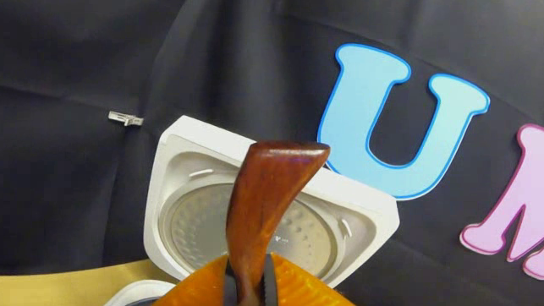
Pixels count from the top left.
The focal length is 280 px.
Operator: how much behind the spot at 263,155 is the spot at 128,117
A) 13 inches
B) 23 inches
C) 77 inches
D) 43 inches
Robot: B) 23 inches
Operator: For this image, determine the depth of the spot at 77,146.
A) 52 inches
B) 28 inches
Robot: B) 28 inches
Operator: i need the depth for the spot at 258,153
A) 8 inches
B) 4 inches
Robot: B) 4 inches
